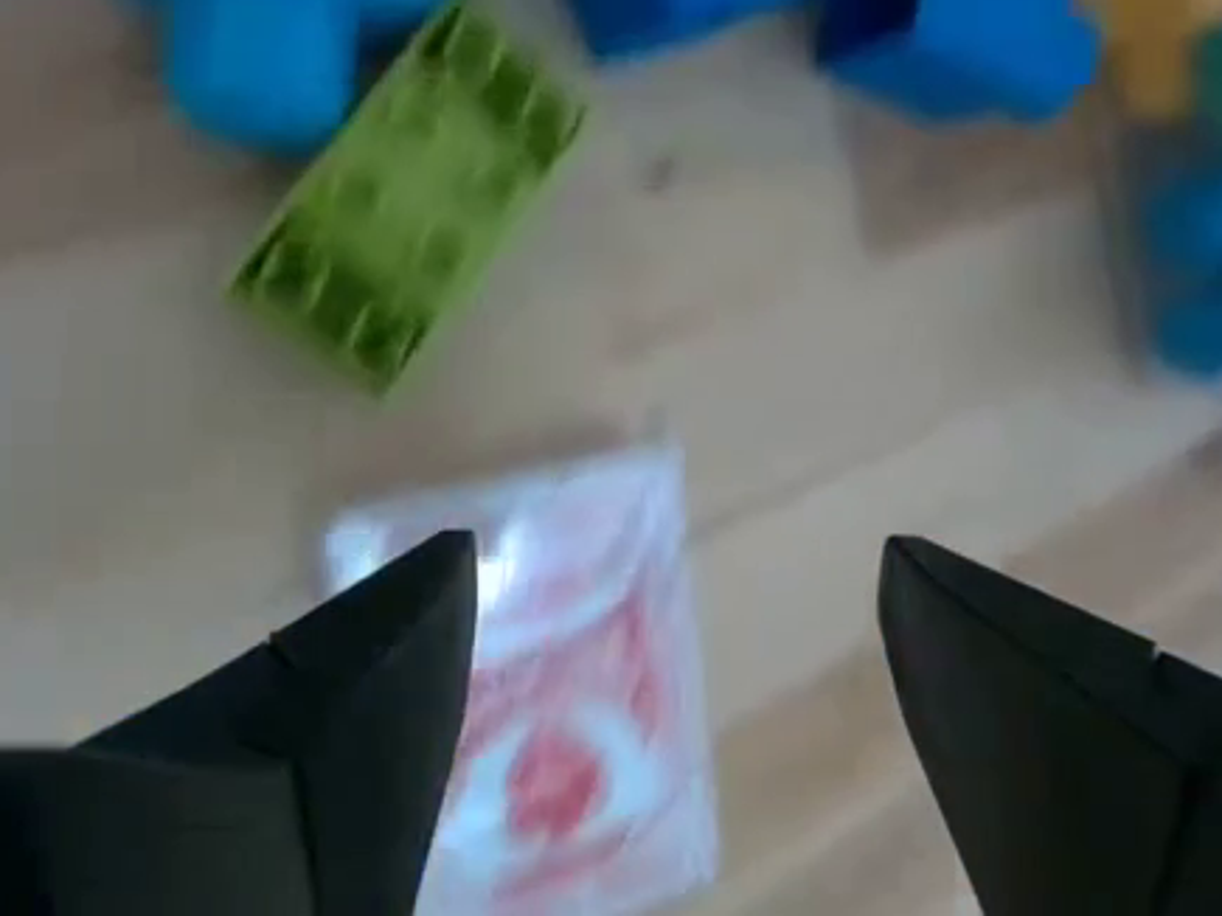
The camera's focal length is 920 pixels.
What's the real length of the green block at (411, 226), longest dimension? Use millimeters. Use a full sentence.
Tip to tip, the green block at (411, 226) measures about 63 mm.
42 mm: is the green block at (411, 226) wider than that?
no
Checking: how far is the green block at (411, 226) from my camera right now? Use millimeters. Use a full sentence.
In this image, the depth of the green block at (411, 226) is roughly 150 mm.
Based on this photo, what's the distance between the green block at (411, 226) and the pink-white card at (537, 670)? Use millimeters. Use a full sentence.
The actual distance between the green block at (411, 226) and the pink-white card at (537, 670) is close to 94 mm.
